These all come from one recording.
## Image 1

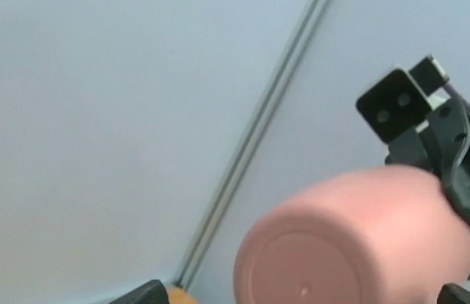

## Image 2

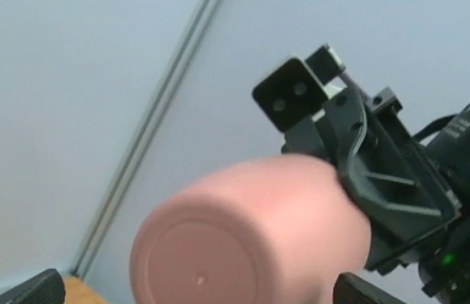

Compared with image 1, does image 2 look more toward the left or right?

right

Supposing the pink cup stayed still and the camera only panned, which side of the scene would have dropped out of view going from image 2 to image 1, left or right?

right

